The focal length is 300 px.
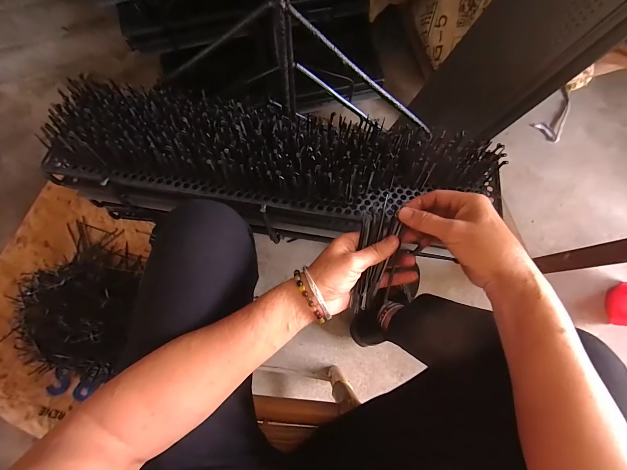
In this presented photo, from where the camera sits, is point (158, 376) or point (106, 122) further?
point (106, 122)

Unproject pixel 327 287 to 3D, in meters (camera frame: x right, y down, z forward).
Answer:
(0.014, 0.053, 0.296)

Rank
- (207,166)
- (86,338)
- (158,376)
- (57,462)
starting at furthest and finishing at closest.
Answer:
(86,338)
(207,166)
(158,376)
(57,462)

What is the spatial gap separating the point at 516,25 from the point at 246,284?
0.546 metres

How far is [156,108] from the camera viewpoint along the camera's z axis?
38.2 centimetres

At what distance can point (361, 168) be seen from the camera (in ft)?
1.191

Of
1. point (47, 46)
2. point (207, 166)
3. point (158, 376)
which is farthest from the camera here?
point (47, 46)

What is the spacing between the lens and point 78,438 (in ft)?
0.757

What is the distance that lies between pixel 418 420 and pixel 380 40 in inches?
41.16

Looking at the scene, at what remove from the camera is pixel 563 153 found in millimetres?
888

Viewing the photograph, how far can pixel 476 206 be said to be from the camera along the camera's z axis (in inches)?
11.34

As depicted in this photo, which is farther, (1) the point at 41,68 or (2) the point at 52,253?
(1) the point at 41,68

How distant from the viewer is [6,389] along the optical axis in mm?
681

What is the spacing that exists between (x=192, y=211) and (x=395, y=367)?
630mm

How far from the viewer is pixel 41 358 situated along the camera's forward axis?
664mm

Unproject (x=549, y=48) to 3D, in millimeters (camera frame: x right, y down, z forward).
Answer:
(331, -262, 418)

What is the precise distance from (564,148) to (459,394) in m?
0.891

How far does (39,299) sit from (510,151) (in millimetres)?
1302

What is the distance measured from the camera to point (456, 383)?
15.18 inches

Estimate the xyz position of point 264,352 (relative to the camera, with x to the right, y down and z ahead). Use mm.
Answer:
(-50, 119, 302)

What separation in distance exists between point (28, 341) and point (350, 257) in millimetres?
815

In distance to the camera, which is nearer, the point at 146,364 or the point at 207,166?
the point at 146,364

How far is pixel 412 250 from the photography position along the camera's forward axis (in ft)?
1.413
